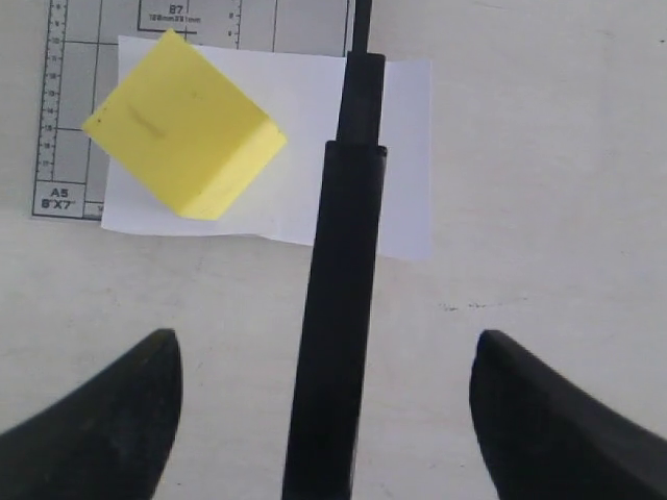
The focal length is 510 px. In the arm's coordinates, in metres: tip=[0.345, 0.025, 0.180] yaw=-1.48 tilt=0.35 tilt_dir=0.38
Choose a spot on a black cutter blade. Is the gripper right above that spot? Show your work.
Black cutter blade: pixel (344, 314)
Going straight down, the gripper lands at: (334, 348)
Offset right in the image ~ 0.003 m
Offset up in the image ~ 0.009 m
Image right, in the arm's axes = (cos(yaw), sin(yaw)) = (cos(-1.48), sin(-1.48)) = (0.091, -0.996)
Image up, in the arm's axes = (-sin(yaw), cos(yaw)) = (0.996, 0.091)
Move = offset right * image right + offset up * image up = 0.003 * (0.091, -0.996) + 0.009 * (0.996, 0.091) = (0.009, -0.002) m
New position = tip + move = (0.345, 0.025) + (0.009, -0.002) = (0.354, 0.023) m
Distance to move = sqrt(0.009**2 + (-0.002)**2) = 0.009 m
Lined up (within 0.02 m)? 0.009 < 0.02, so yes
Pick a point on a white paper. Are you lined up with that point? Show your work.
White paper: pixel (406, 156)
Going straight down, the gripper lands at: (334, 348)
Offset right in the image ~ 0.027 m
Offset up in the image ~ 0.069 m
Image right, in the arm's axes = (cos(yaw), sin(yaw)) = (cos(-1.48), sin(-1.48)) = (0.091, -0.996)
Image up, in the arm's axes = (-sin(yaw), cos(yaw)) = (0.996, 0.091)
Move = offset right * image right + offset up * image up = 0.027 * (0.091, -0.996) + 0.069 * (0.996, 0.091) = (0.071, -0.021) m
New position = tip + move = (0.345, 0.025) + (0.071, -0.021) = (0.416, 0.004) m
Distance to move = sqrt(0.071**2 + (-0.021)**2) = 0.074 m
Lined up (within 0.02 m)? 0.074 >= 0.02, so no
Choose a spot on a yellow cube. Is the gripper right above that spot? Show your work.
Yellow cube: pixel (182, 125)
Going straight down, the gripper lands at: (334, 348)
Offset right in the image ~ -0.074 m
Offset up in the image ~ 0.075 m
Image right, in the arm's axes = (cos(yaw), sin(yaw)) = (cos(-1.48), sin(-1.48)) = (0.091, -0.996)
Image up, in the arm's axes = (-sin(yaw), cos(yaw)) = (0.996, 0.091)
Move = offset right * image right + offset up * image up = -0.074 * (0.091, -0.996) + 0.075 * (0.996, 0.091) = (0.068, 0.081) m
New position = tip + move = (0.345, 0.025) + (0.068, 0.081) = (0.413, 0.106) m
Distance to move = sqrt(0.068**2 + 0.081**2) = 0.106 m
Lined up (within 0.02 m)? 0.106 >= 0.02, so no
